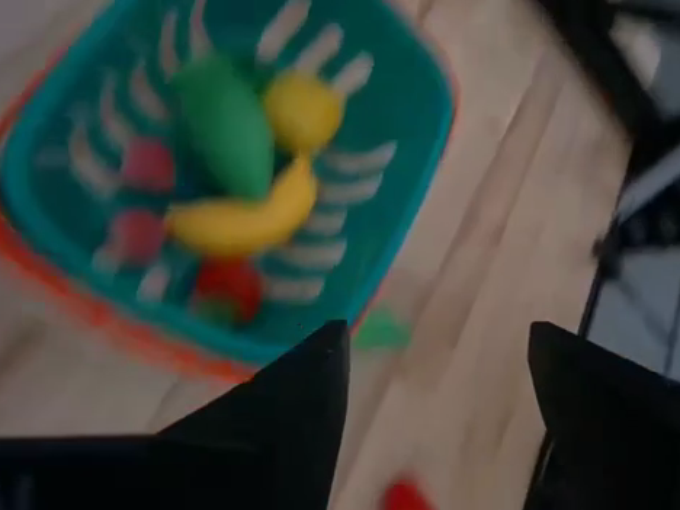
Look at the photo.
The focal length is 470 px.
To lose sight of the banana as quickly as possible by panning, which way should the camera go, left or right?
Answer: right
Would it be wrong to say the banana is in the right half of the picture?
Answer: yes
